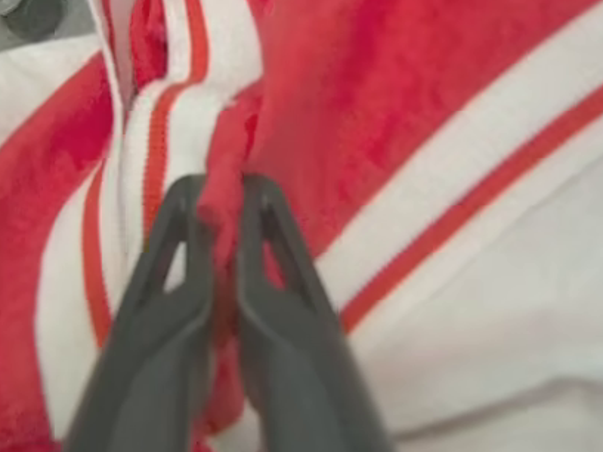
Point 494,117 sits 104 mm from the camera.
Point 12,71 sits 160 mm from the camera.
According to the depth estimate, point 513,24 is 106 mm from the camera.
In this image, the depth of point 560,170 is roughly 99 mm.
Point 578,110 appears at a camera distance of 100 mm.
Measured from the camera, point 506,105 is 104 mm away.
